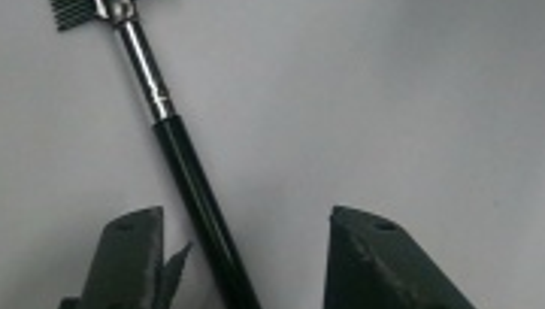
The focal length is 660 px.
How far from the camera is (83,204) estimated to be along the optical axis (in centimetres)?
11.9

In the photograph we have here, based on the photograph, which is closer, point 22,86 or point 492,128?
point 22,86

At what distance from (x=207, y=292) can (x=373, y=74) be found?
0.056 m

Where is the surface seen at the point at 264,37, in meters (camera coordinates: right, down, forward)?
(-0.002, -0.023, 0.135)

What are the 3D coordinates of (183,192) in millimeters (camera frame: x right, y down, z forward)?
(-17, 7, 122)

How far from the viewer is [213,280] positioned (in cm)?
12.1

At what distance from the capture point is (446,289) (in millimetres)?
80

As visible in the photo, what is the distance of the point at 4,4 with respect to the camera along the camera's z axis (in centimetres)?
12.5

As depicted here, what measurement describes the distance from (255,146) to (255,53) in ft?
0.063

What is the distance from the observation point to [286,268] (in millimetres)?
125

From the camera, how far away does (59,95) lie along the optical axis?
123 millimetres

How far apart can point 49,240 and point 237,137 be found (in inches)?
1.60

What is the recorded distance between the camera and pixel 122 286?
7.7 centimetres

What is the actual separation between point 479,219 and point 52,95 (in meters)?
0.087

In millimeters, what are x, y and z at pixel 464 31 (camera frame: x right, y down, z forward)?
(39, -25, 146)

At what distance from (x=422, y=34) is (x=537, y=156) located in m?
0.034

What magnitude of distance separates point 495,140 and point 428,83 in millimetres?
18

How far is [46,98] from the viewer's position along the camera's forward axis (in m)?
0.122

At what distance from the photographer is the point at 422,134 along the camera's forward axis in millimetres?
138
